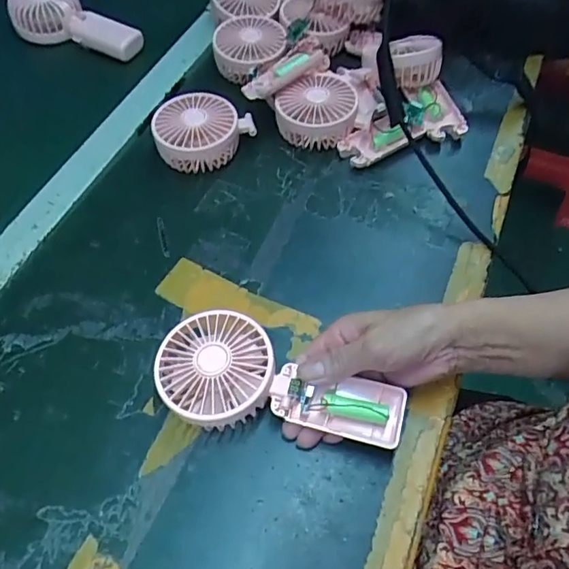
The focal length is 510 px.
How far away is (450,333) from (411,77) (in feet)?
1.142

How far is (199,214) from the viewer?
1.680 feet

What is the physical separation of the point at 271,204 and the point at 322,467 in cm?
25.9

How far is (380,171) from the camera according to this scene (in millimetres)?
536

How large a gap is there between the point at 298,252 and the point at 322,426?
182mm

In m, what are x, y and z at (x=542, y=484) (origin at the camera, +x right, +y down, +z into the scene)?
(0.149, 0.116, 0.295)

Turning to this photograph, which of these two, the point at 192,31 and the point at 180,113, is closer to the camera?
the point at 180,113

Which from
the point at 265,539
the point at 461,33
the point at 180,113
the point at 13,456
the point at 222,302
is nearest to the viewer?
the point at 265,539

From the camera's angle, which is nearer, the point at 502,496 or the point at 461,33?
the point at 502,496

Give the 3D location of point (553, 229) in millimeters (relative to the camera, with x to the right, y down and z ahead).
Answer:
(780, -161, 1483)

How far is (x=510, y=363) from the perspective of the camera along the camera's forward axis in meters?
0.371

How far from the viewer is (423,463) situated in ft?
1.228

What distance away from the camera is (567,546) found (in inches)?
9.87

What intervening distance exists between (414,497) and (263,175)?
0.342m

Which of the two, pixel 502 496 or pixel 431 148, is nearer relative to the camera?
pixel 502 496

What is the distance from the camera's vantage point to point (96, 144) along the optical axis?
21.43 inches

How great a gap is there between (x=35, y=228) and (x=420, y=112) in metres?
0.417

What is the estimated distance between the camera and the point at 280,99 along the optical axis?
53.8cm

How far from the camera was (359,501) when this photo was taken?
0.359 metres

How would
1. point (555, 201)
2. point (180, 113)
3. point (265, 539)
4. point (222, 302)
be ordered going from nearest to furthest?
point (265, 539) → point (222, 302) → point (180, 113) → point (555, 201)

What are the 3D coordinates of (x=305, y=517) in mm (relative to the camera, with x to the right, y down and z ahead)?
(15, 162, 355)

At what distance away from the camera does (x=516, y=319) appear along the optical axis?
14.36 inches

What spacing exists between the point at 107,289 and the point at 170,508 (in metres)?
0.202
